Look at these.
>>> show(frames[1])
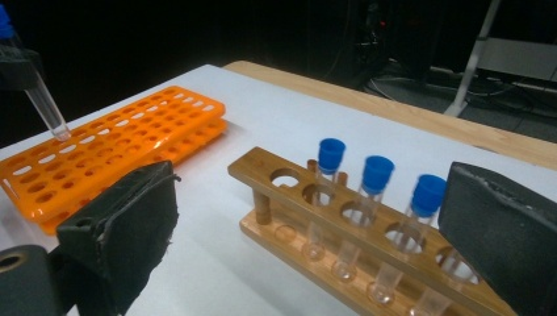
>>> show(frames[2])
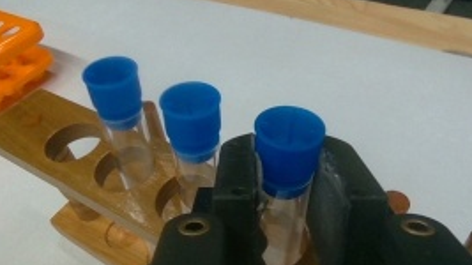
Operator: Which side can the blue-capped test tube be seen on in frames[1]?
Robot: Right.
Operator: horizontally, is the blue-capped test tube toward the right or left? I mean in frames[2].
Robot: Left.
